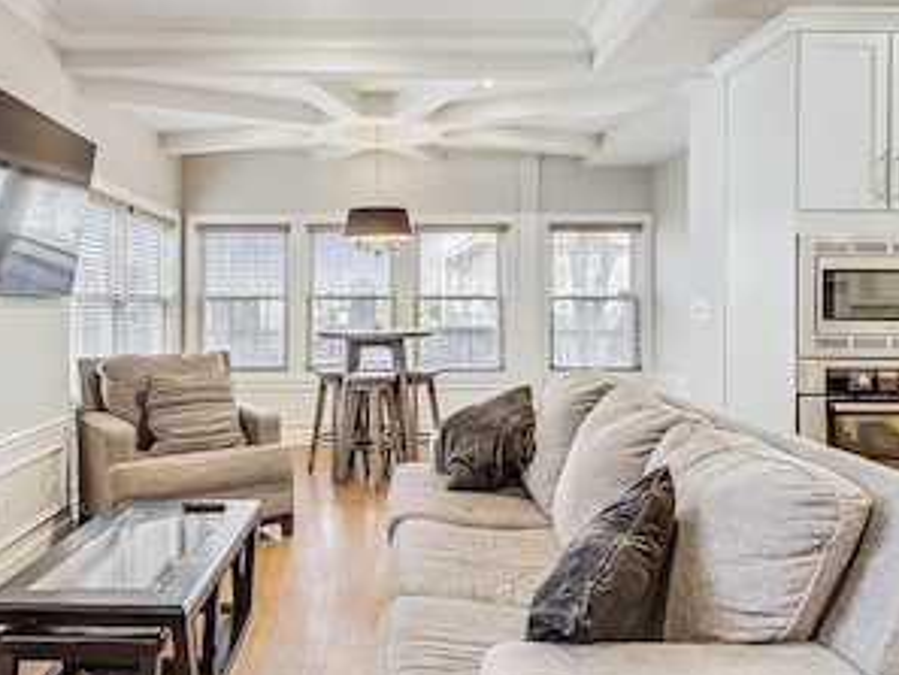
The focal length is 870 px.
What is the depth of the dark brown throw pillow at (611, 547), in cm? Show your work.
Edges: (650, 471), (650, 642)
Real size ~ 30.9 cm
Size in pixels = 642 - 471 = 171 px
Depth = focal length * real size / size in pixels = 870 * 30.9 / 171 = 157.2 cm
